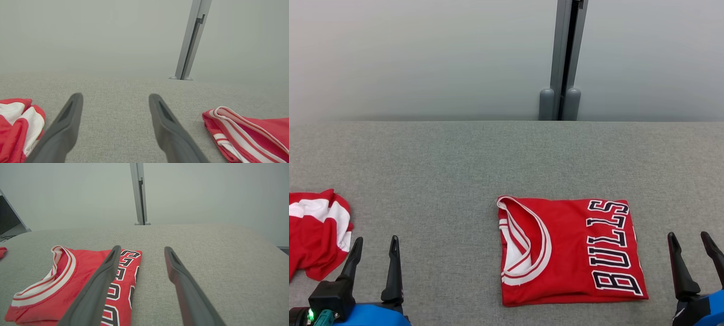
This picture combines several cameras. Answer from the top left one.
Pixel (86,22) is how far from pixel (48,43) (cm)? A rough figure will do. 19 cm
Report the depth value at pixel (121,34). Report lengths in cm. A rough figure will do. 69 cm
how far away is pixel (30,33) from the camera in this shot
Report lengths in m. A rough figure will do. 0.66 m
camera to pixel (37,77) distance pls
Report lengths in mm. 416 mm
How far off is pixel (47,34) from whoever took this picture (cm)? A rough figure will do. 67 cm
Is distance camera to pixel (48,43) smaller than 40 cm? Nope
